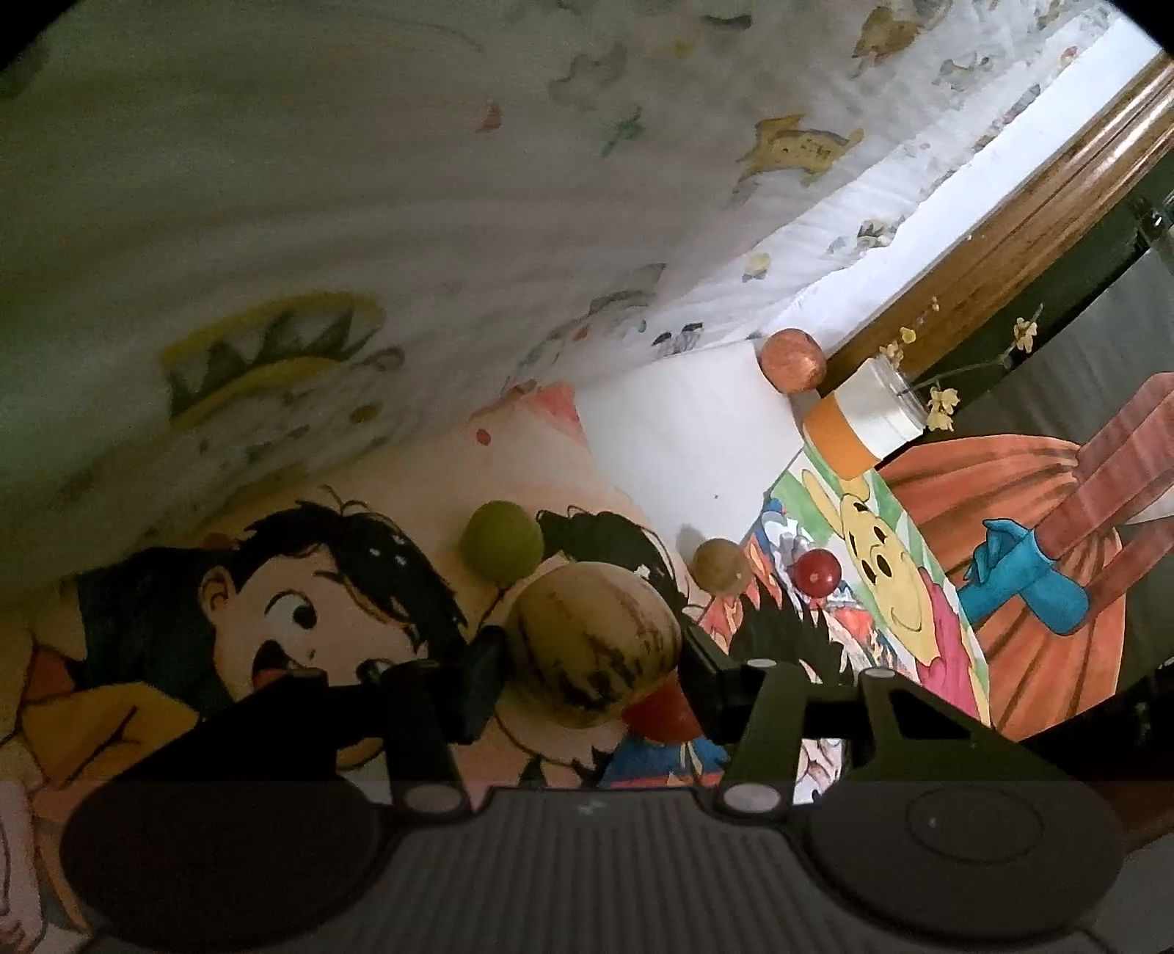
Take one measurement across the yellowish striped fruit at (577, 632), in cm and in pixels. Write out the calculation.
Real span ≈ 4.1 cm
Edge pixels: (537, 576), (628, 705)
Apparent span = √((628 − 537)² + (705 − 576)²) = 158 px
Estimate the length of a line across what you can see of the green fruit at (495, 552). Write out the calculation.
Real span ≈ 2.7 cm
Edge pixels: (477, 576), (527, 513)
Apparent span = √((527 − 477)² + (576 − 513)²) = 80 px
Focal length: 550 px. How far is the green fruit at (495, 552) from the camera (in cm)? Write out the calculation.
Depth = focal length × real span ÷ apparent span = 550 × 2.7 ÷ 80 = 18.6 cm
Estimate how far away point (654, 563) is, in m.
0.241
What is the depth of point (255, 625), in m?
0.120
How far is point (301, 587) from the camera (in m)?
0.134
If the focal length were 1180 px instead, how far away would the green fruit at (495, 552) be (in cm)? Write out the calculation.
Depth = focal length × real span ÷ apparent span = 1180 × 2.7 ÷ 80 = 39.8 cm
